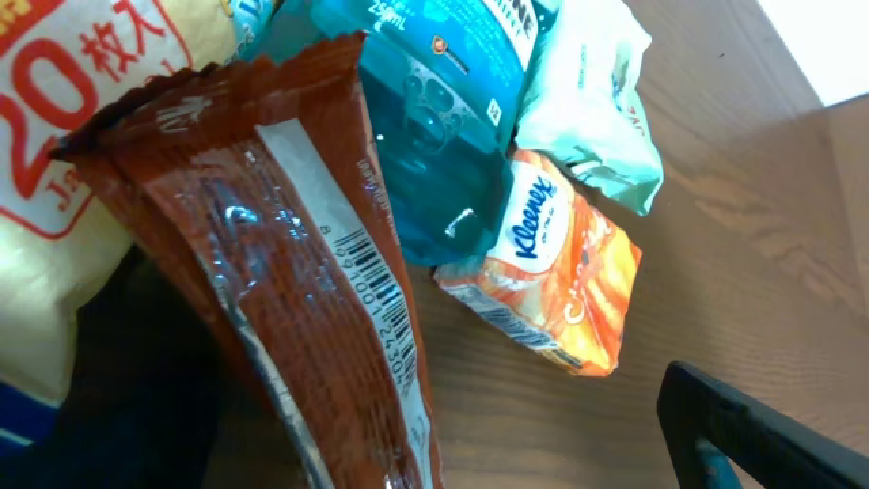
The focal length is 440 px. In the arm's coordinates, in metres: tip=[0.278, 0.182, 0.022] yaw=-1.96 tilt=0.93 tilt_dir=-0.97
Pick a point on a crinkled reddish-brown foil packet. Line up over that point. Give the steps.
Crinkled reddish-brown foil packet: at (272, 232)
Spot straight below the gripper: (429, 404)
Offset right in the picture ≈ -0.043 m
Offset up in the picture ≈ 0.024 m
Picture right, in the arm's axes = (cos(yaw), sin(yaw)) = (cos(-1.96), sin(-1.96)) = (-0.379, -0.925)
Picture up, in the arm's axes = (-sin(yaw), cos(yaw)) = (0.925, -0.379)
Move = offset right × picture right + offset up × picture up = -0.043 × (-0.379, -0.925) + 0.024 × (0.925, -0.379) = (0.038, 0.031) m
Goal = tip + move = (0.278, 0.182) + (0.038, 0.031) = (0.316, 0.213) m
Length of the move = √(0.038² + 0.031²) = 0.049 m
Lined up to begin with (within 0.02 m)? 0.049 ≥ 0.02, so no
